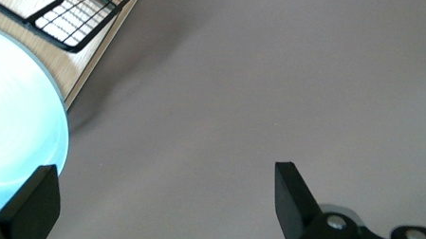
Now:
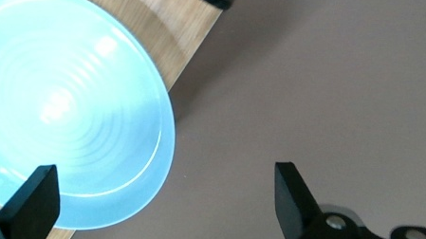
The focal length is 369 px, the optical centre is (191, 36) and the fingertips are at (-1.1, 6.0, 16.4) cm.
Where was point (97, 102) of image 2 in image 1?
[7, 109]
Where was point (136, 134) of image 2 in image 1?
[41, 133]
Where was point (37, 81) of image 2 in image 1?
out of view
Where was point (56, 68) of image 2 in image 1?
out of view
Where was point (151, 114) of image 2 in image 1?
[52, 117]
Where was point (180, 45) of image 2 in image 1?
[73, 62]
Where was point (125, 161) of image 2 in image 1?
[33, 155]
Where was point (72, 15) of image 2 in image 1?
out of view
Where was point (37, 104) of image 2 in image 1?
out of view
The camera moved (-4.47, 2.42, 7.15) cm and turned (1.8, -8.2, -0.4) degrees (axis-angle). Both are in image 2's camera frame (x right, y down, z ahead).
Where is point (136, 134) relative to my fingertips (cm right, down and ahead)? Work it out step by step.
In image 1: (41, 133)
Lens distortion: small
Without the rotation = (41, 133) rotated by (-1.8, 8.2, 0.4) degrees = (98, 140)
Disparity in x = 98 − 136 = -38 px
Pixels from centre = 98 − 191 = -93 px
Depth = (focal length × move right − pixels from centre × move ahead) ÷ disparity = (369 × (-4.47) − (-93) × 7.15) ÷ (-38) = (-1649.43 − (-664.95)) ÷ (-38) = -984.48 ÷ (-38) = 25.9 cm
Right of the camera = (x − centre x) × depth ÷ focal length = (136 − 191) × 25.9 ÷ 369 = -3.9 cm
Down from the camera = (y − centre y) × depth ÷ focal length = (134 − 36) × 25.9 ÷ 369 = 6.9 cm
From the fingertips = (right, down, depth) − fingertips = (-3.9, 6.9, 25.9) − (-1.1, 6.0, 16.4) = (-2.8, 0.9, 9.5) cm
Between the fingers? no
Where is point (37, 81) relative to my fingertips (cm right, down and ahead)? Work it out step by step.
In image 1: out of view, so can't triangulate
Depth by eye ≈ 25.5 cm
Right of the camera = (x − centre x) × depth ÷ focal length = (37 − 191) × 25.5 ÷ 369 = -10.6 cm
Down from the camera = (y − centre y) × depth ÷ focal length = (81 − 36) × 25.5 ÷ 369 = 3.1 cm
From the fingertips = (right, down, depth) − fingertips = (-10.6, 3.1, 25.5) − (-1.1, 6.0, 16.4) = (-9.5, -2.9, 9.1) cm
Between the fingers? no
